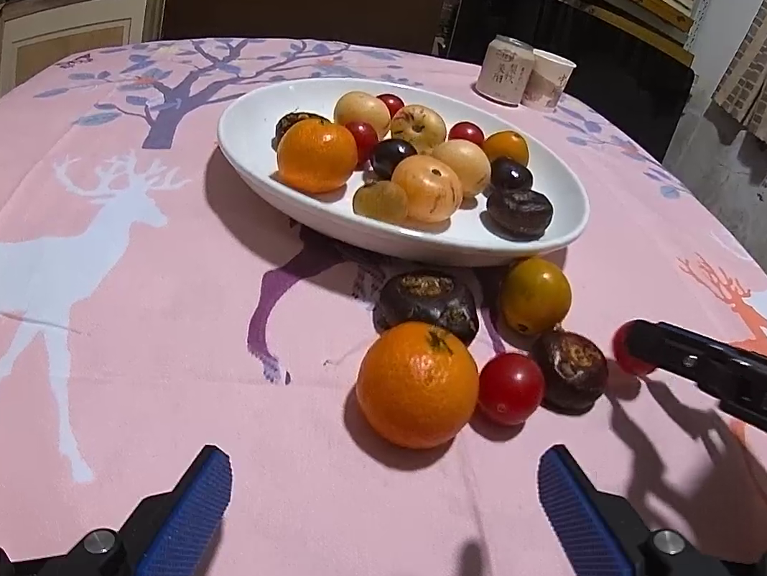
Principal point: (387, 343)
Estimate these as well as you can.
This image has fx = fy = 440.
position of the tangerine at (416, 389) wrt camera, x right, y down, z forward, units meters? (0.011, 0.018, 0.146)
